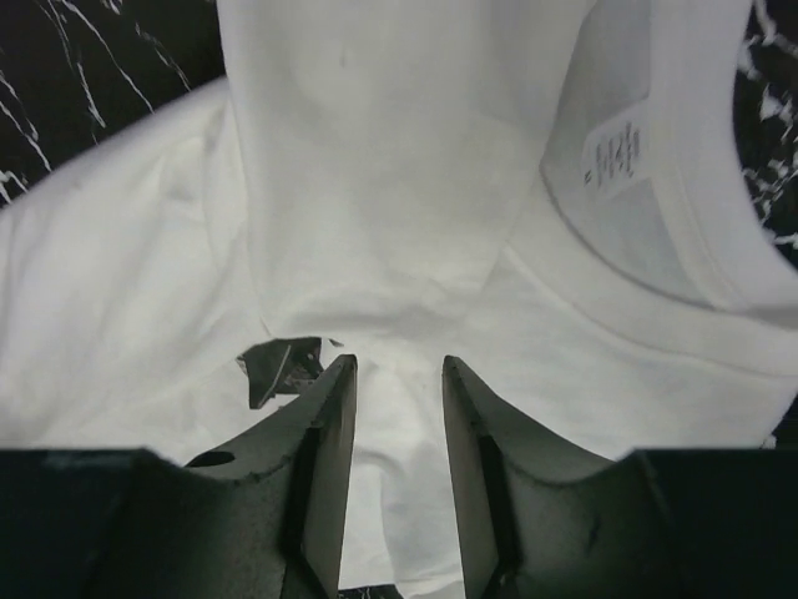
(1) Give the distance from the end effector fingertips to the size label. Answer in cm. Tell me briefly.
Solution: 10.8 cm, roughly.
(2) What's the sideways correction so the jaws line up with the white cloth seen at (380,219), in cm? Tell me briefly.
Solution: Estimate: 0.8 cm left.
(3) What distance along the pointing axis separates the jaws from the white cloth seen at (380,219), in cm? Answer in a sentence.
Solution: It's 8.4 cm.
